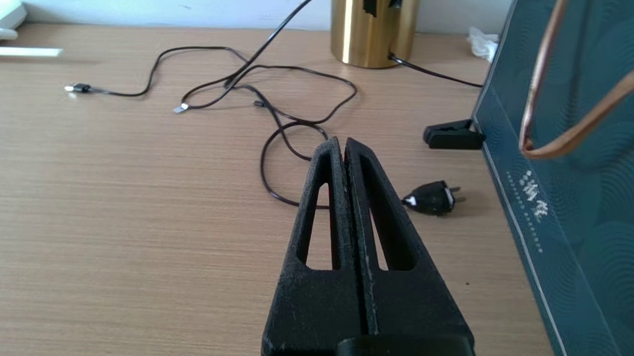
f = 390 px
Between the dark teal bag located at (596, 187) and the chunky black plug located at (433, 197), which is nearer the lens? the dark teal bag
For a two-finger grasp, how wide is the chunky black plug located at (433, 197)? about 1.6 inches
